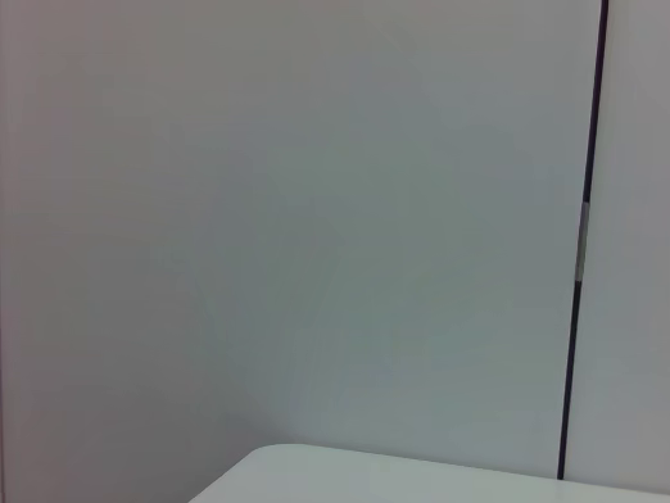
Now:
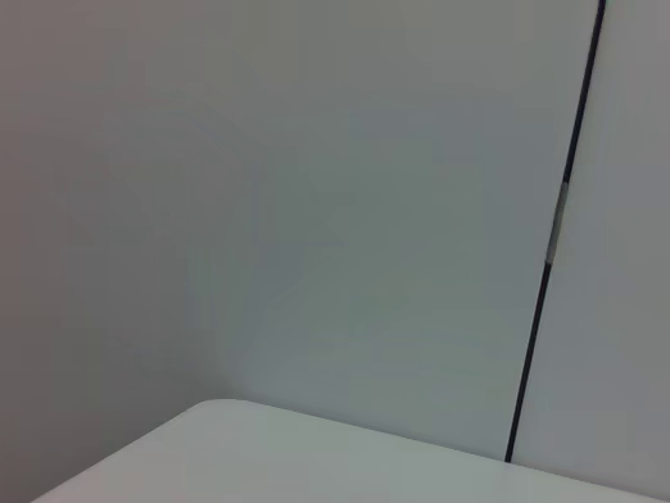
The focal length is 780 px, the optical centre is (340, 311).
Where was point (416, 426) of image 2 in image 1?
[466, 452]
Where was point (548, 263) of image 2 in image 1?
[578, 281]
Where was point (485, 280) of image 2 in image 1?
[518, 303]
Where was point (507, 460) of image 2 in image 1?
[560, 476]
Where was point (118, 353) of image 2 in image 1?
[171, 409]
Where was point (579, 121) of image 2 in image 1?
[592, 142]
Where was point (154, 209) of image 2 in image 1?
[193, 269]
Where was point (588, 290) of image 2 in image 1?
[620, 303]
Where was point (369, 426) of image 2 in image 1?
[420, 456]
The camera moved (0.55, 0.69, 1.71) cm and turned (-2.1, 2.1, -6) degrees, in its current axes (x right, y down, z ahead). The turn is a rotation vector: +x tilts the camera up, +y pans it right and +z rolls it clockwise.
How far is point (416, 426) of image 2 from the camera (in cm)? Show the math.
Match in image 1: (466, 452)
Lens distortion: small
Corrected for the turn = (466, 452) rotated by (2.1, -2.1, 6) degrees = (422, 433)
Shift in y = 433 − 426 = 7 px, too small to triangulate
Depth ≈ 48.7 cm
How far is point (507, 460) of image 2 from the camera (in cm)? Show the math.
Match in image 1: (560, 476)
Lens distortion: small
Corrected for the turn = (560, 476) rotated by (2.1, -2.1, 6) degrees = (511, 465)
Shift in y = 465 − 460 = 5 px, too small to triangulate
Depth ≈ 47.6 cm
